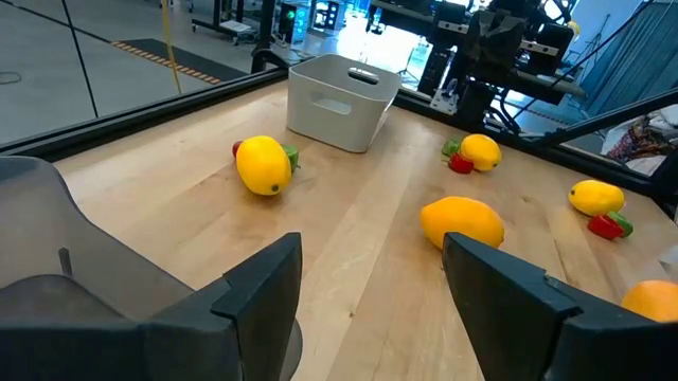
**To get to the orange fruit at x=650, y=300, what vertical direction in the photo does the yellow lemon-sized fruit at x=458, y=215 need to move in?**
down

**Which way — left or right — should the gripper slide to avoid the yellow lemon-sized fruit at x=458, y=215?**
left

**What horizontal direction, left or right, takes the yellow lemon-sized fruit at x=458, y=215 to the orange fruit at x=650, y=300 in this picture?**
right

